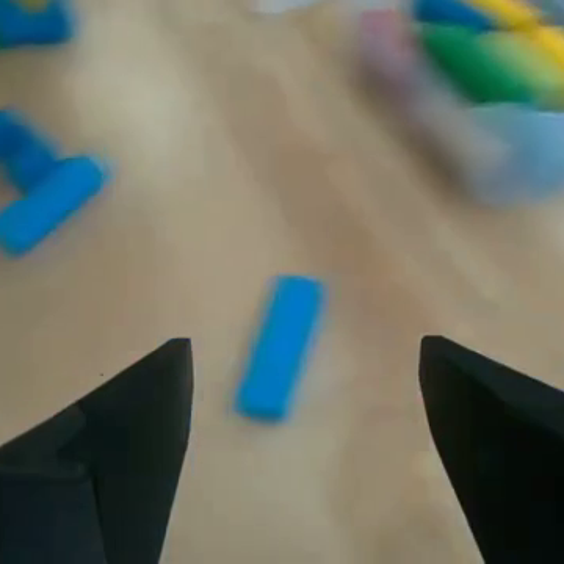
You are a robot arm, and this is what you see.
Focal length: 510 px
1. After releasing the green block at pixel (484, 79), which way in the camera image should the wrist move to get to the blue block at pixel (293, 314), left or right?
left
2. To place a caption next to the green block at pixel (484, 79) outside the gap between the green block at pixel (484, 79) and the gripper, should it sit to the left or right of the green block at pixel (484, 79)?
right
